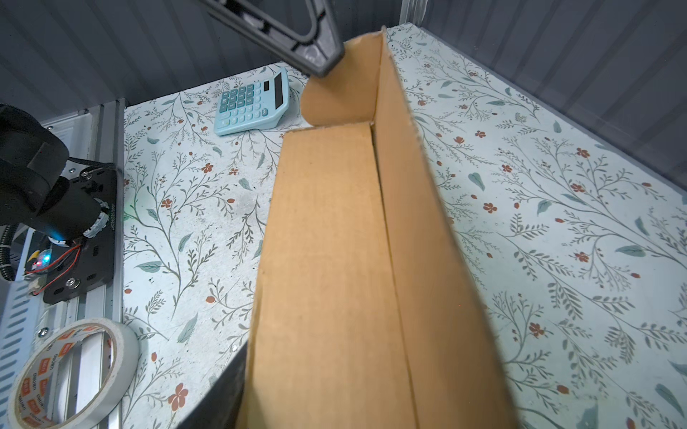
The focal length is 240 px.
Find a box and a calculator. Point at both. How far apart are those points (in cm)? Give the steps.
Box: pixel (373, 346), depth: about 6.5 cm
Calculator: pixel (251, 106), depth: about 43.9 cm
Gap across the image: about 26.5 cm
Depth gap = 43.9 - 6.5 = 37.4 cm
Distance = sqrt(gap across the image^2 + depth gap^2) = sqrt(26.5^2 + 37.4^2) = 45.8 cm
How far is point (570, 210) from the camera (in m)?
0.32
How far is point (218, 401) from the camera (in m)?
0.06
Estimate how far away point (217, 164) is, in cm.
39.8
